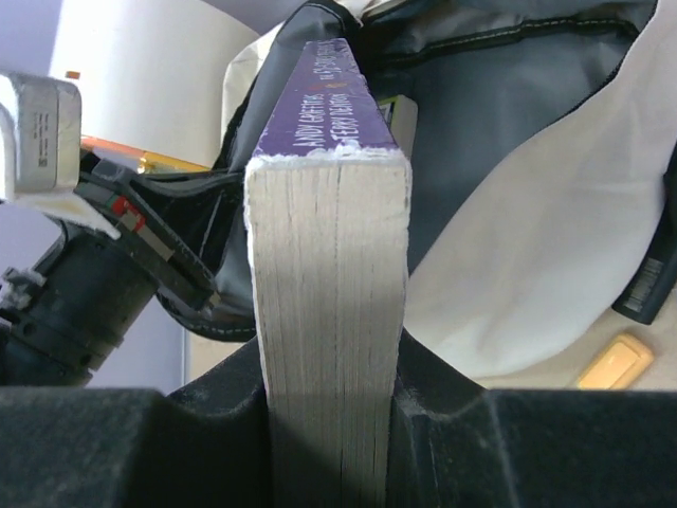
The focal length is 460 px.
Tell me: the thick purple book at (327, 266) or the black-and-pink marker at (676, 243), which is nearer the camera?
The thick purple book

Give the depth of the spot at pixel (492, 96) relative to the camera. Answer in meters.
~0.346 meters

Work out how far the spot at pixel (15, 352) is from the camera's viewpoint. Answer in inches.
~8.1 inches

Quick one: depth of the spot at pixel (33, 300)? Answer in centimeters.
~21.3 centimeters

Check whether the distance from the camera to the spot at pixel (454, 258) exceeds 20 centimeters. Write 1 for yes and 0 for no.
1

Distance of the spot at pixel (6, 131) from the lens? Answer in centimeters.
~16.0 centimeters

